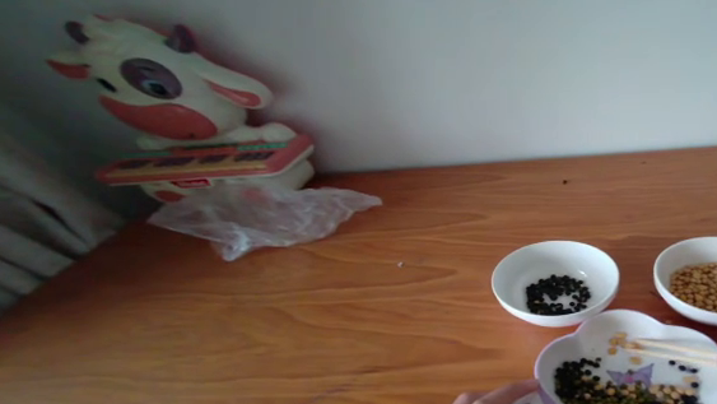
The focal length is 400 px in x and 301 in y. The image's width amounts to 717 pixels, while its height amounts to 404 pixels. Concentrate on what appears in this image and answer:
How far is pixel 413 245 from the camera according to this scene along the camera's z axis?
1.711ft

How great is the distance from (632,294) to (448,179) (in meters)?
0.38

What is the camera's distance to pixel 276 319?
48.4 cm

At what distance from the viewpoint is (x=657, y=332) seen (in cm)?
24.9

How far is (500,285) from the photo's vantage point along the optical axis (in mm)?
341

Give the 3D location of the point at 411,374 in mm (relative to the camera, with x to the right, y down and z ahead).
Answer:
(37, 200, 346)

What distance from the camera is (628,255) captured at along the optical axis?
367 mm

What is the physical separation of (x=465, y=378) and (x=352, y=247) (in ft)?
0.95

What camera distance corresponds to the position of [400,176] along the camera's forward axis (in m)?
0.71

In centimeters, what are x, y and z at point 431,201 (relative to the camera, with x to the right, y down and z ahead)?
(9.6, -0.4, 59.5)

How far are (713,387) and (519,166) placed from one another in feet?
1.63

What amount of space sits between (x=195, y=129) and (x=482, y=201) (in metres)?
0.43

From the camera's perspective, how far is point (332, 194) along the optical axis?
0.65 metres

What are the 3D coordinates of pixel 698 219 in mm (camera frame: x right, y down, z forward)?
(389, 16, 373)

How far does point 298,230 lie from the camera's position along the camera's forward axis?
24.52 inches

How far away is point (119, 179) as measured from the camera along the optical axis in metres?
0.79

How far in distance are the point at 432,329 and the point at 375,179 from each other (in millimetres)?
405
